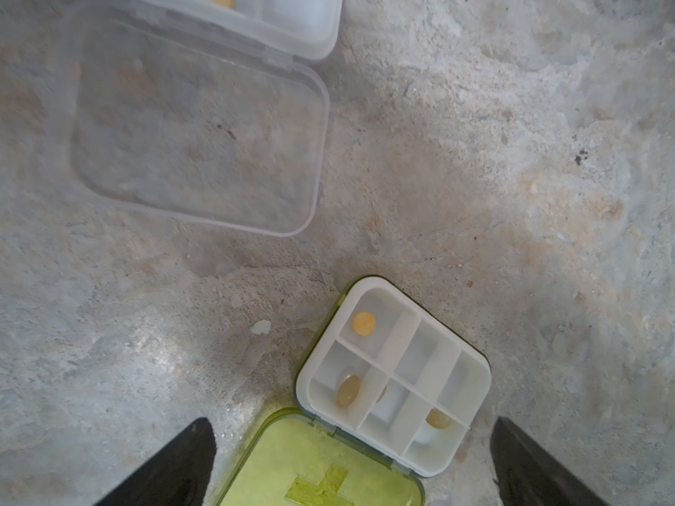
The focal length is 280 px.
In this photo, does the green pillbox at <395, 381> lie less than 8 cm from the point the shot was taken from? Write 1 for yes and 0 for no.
0
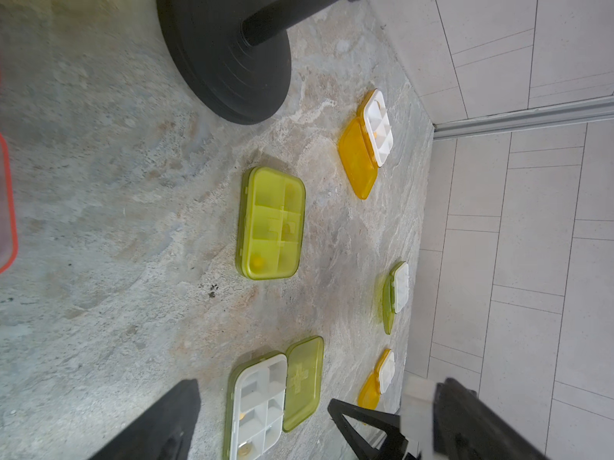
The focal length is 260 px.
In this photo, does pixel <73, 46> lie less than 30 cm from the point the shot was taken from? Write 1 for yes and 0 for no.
1
